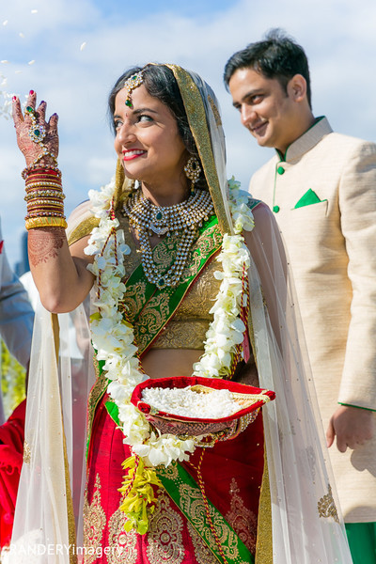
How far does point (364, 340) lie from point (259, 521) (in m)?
1.14

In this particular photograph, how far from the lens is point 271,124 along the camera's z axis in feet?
14.0

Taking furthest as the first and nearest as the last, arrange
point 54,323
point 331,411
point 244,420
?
1. point 331,411
2. point 54,323
3. point 244,420

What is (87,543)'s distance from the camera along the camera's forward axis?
9.21 ft

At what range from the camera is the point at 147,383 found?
256 centimetres

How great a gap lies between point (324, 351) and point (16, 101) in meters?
1.93

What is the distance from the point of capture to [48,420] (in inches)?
117

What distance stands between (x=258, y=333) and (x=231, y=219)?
0.49 meters

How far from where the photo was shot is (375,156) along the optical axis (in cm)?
396

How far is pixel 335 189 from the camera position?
3869 mm

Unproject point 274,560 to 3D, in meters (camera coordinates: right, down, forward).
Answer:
(0.32, 1.02, 2.75)

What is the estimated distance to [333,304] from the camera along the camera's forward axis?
3.78 metres

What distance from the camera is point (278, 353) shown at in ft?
10.2

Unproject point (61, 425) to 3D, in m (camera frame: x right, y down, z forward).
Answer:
(-0.50, 0.57, 2.97)

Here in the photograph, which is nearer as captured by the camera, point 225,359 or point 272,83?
point 225,359

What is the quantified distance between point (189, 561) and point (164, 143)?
1.61 metres

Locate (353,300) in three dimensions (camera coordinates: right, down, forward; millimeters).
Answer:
(814, 90, 3680)

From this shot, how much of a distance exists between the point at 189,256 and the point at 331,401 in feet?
3.87

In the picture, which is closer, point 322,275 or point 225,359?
point 225,359

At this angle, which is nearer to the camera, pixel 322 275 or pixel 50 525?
pixel 50 525

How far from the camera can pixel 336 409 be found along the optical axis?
12.0ft

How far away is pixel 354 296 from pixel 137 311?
123cm

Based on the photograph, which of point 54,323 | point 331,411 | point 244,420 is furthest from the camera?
point 331,411
